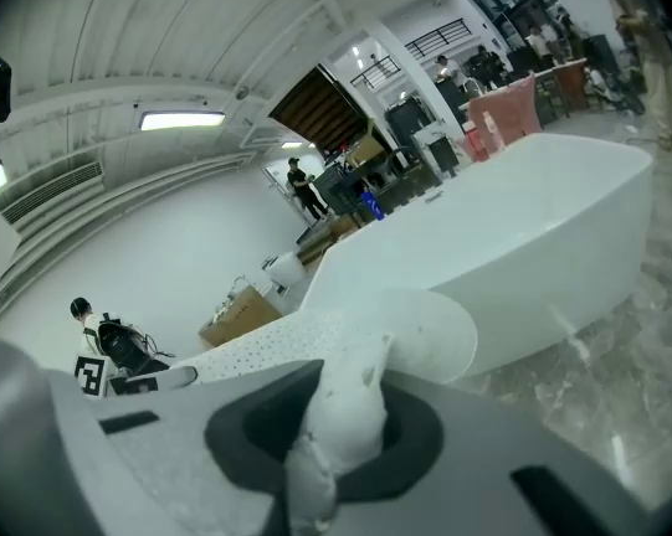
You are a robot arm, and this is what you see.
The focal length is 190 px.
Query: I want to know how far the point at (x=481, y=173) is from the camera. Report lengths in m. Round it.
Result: 0.67 meters
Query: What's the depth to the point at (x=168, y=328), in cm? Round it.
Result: 167 centimeters
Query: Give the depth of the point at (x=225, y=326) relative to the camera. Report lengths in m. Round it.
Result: 1.58 meters
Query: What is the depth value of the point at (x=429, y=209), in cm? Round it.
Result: 77 centimeters
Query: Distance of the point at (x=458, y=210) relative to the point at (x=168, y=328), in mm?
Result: 2769 millimeters
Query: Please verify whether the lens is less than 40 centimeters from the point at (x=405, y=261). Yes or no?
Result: no
